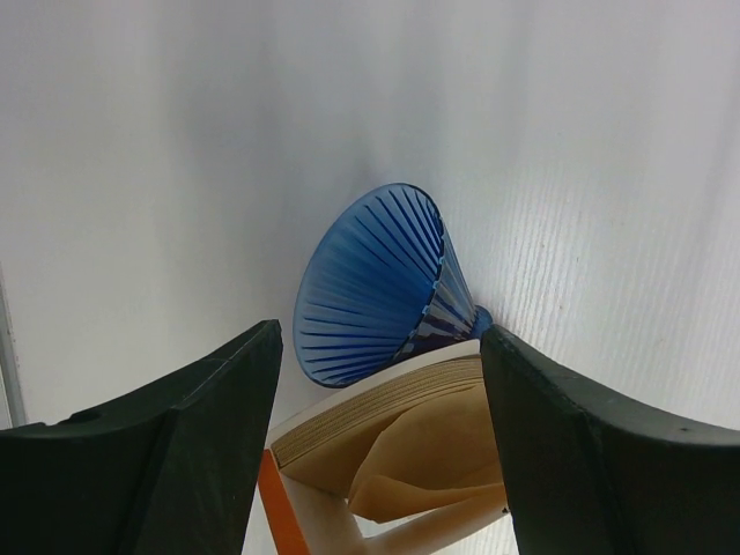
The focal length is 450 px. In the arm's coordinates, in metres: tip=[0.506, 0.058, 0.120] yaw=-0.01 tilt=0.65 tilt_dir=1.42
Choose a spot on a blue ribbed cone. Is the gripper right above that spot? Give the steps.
Blue ribbed cone: pixel (376, 317)
Spot straight below the gripper: (363, 278)
Offset right in the picture ~ 0.006 m
Offset up in the picture ~ -0.021 m
Picture right, in the arm's axes = (cos(yaw), sin(yaw)) = (cos(-0.01), sin(-0.01)) = (1.000, -0.010)
Picture up, in the arm's axes = (-sin(yaw), cos(yaw)) = (0.010, 1.000)
Move = offset right * picture right + offset up * picture up = 0.006 * (1.000, -0.010) + (-0.021) * (0.010, 1.000) = (0.006, -0.021) m
New position = tip + move = (0.506, 0.058) + (0.006, -0.021) = (0.512, 0.037) m
Length of the move = sqrt(0.006**2 + (-0.021)**2) = 0.022 m
Lined up (within 0.02 m)? 0.022 >= 0.02, so no
